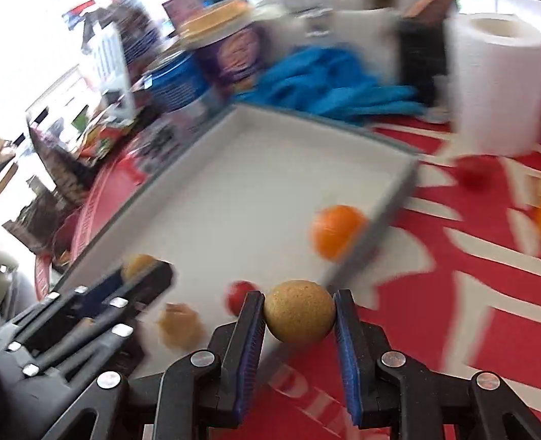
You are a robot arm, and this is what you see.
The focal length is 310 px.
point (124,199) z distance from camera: 0.361 metres.
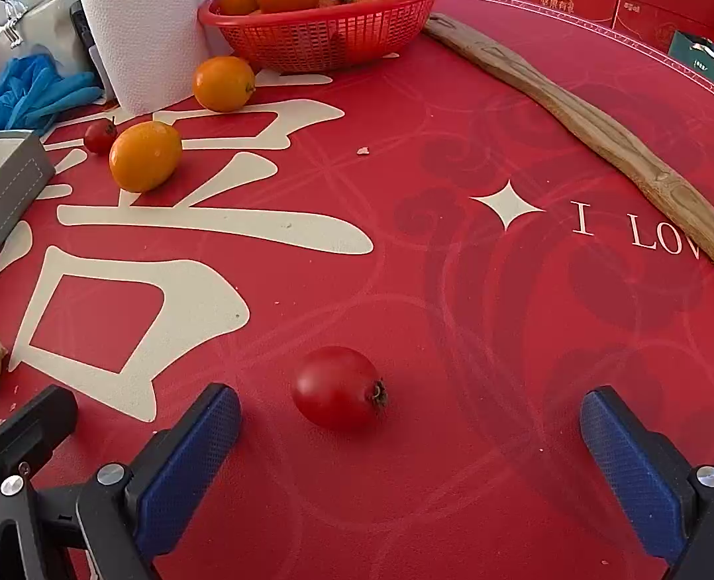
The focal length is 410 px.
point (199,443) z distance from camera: 0.090 metres.
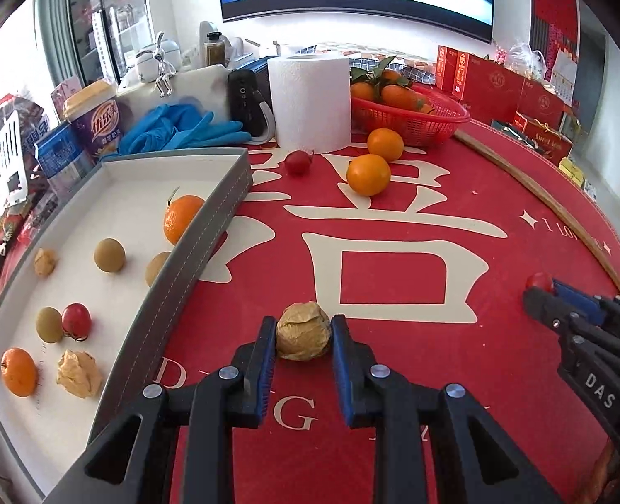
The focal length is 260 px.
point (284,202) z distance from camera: 0.197 metres.
